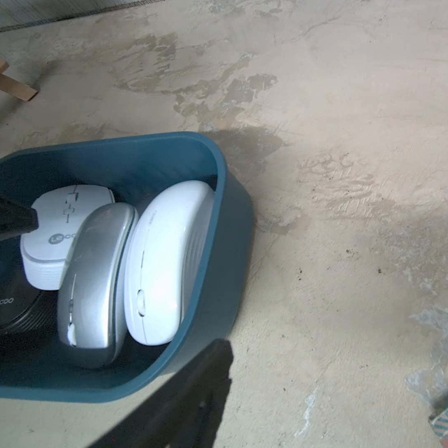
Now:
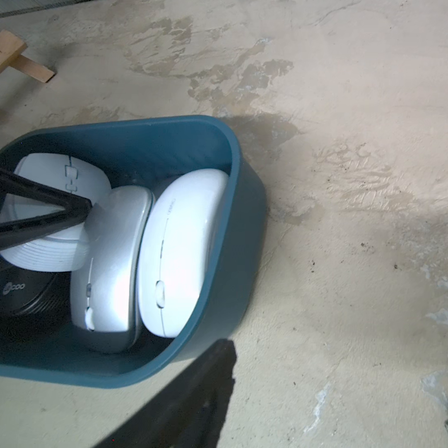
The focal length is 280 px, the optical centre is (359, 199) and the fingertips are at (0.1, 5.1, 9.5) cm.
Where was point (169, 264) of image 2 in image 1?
[149, 274]
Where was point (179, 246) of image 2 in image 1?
[158, 255]
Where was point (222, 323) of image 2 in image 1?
[211, 333]
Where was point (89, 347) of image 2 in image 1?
[73, 364]
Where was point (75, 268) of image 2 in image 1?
[62, 287]
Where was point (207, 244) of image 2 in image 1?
[185, 252]
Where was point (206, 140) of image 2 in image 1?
[191, 155]
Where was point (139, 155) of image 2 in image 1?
[124, 172]
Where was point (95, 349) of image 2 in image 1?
[78, 365]
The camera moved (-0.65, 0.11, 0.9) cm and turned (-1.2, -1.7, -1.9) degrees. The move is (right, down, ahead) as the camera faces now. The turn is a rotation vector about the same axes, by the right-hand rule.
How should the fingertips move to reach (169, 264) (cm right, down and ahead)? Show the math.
Match in image 1: (149, 274)
Lens distortion: small
Corrected for the turn = (149, 274) rotated by (1.2, 1.7, 1.9) degrees = (161, 260)
Parallax in x = 161 - 169 = -8 px, too small to triangulate
Depth ≈ 18.0 cm
Right of the camera ≈ -12.3 cm
Down from the camera ≈ 3.9 cm
Offset = (right, down, depth) - fingertips = (-12.3, 3.9, 18.0) - (0.1, 5.1, 9.5) = (-12.4, -1.2, 8.5) cm
Would the fingertips close on that exact spot? no
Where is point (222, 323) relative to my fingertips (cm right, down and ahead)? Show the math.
Match in image 1: (211, 333)
Lens distortion: small
Corrected for the turn = (211, 333) rotated by (1.2, 1.7, 1.9) degrees = (219, 319)
Parallax in y = 319 - 323 = -4 px, too small to triangulate
Depth ≈ 18.3 cm
Right of the camera ≈ -9.0 cm
Down from the camera ≈ 7.6 cm
Offset = (right, down, depth) - fingertips = (-9.0, 7.6, 18.3) - (0.1, 5.1, 9.5) = (-9.1, 2.5, 8.8) cm
Would the fingertips close on that exact spot? no
